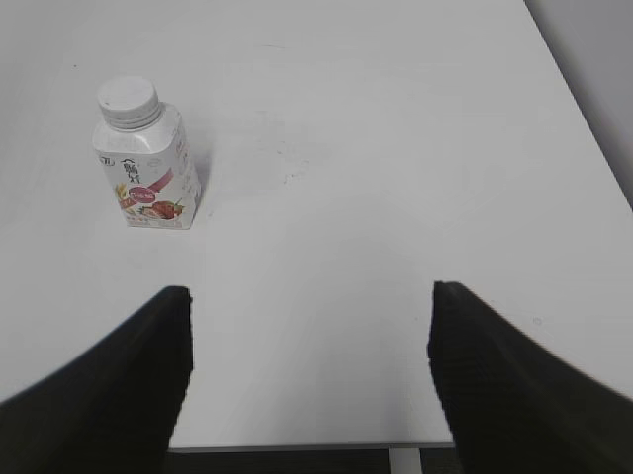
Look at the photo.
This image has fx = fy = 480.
The lateral correction needed for the bottle is to the left.
